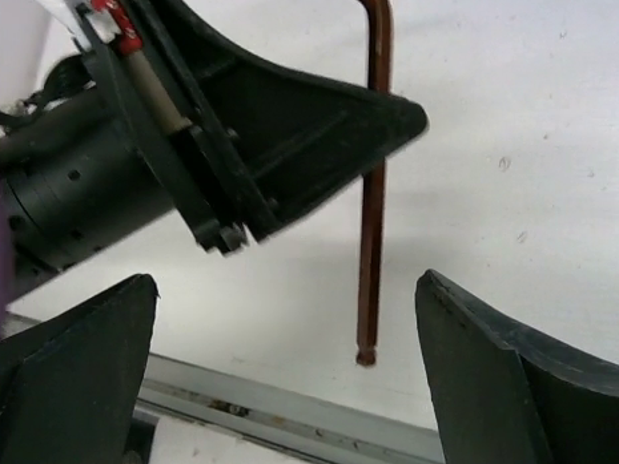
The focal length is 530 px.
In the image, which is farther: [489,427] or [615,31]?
[615,31]

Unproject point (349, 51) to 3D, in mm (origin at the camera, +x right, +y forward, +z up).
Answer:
(30, 396, 137)

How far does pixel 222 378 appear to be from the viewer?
408 mm

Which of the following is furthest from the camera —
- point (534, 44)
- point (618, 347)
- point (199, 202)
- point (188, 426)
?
point (188, 426)

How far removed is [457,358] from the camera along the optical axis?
0.113 m

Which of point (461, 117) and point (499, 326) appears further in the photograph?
point (461, 117)

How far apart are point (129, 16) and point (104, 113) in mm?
33

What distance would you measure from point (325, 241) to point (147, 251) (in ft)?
0.651

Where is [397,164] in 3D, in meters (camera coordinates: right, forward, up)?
(0.059, 0.352, 0.045)

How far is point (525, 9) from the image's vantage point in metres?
0.322

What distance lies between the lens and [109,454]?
116mm

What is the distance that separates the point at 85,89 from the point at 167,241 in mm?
299

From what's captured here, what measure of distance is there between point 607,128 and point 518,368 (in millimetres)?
249

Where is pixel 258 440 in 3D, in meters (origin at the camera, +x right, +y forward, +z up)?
(-0.036, 0.377, -0.149)

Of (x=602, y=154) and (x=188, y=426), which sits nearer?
(x=602, y=154)

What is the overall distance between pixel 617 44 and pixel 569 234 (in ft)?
0.359

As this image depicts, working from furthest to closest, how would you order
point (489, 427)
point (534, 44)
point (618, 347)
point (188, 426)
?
1. point (188, 426)
2. point (534, 44)
3. point (618, 347)
4. point (489, 427)

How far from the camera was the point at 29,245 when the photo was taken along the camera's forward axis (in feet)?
0.587

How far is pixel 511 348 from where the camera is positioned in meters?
0.090

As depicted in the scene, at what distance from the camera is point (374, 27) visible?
0.201m

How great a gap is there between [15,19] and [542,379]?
32.00 inches

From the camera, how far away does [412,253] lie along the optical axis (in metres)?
0.333

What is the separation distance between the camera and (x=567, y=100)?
0.297 metres
